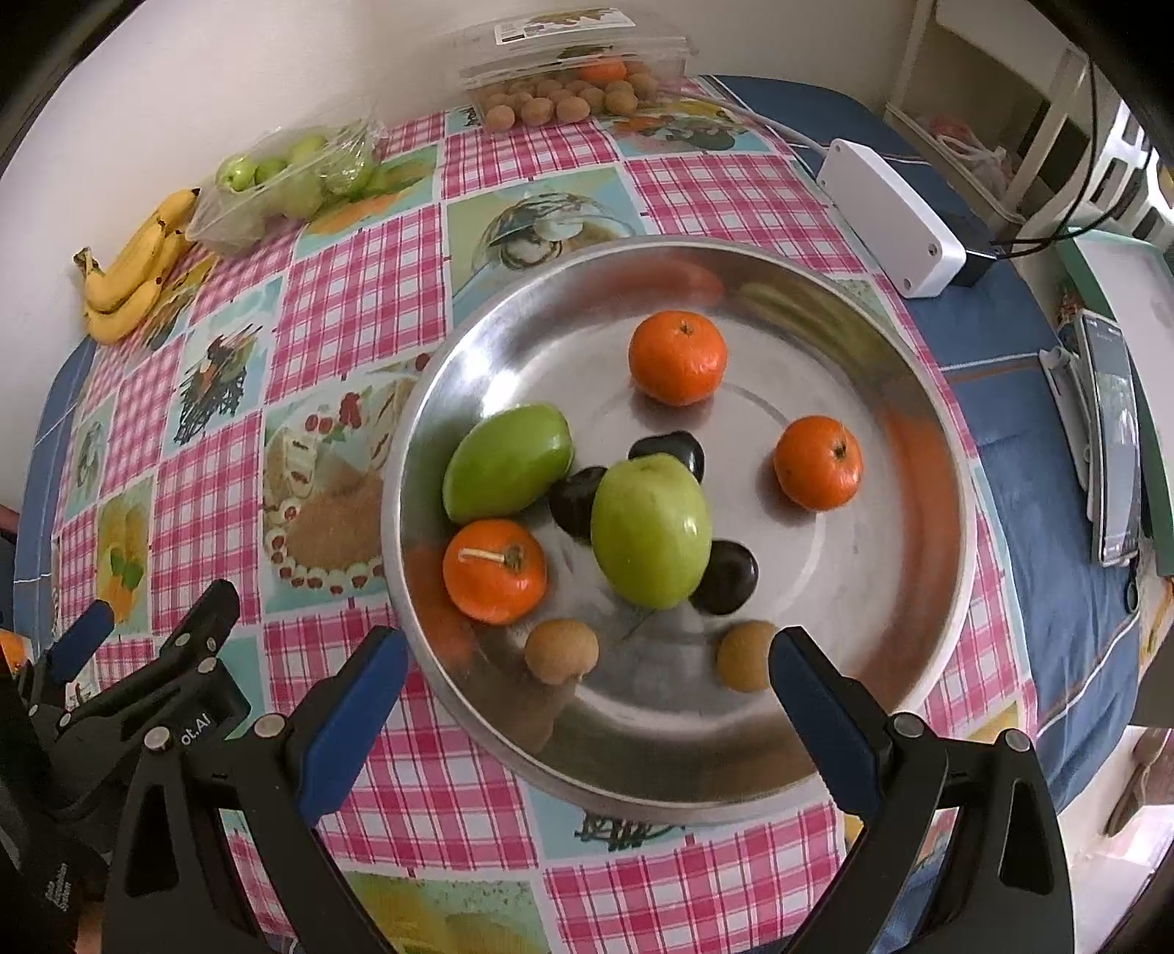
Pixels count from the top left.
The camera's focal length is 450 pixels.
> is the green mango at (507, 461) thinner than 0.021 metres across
no
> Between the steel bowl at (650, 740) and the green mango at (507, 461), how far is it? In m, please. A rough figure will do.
0.11 metres
